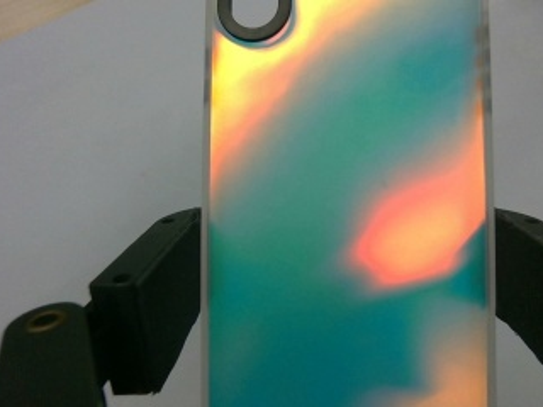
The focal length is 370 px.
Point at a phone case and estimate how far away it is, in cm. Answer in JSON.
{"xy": [347, 287], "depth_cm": 7.5}
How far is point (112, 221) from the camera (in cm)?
19.3
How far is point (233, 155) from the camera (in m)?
0.079
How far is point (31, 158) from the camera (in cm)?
21.1
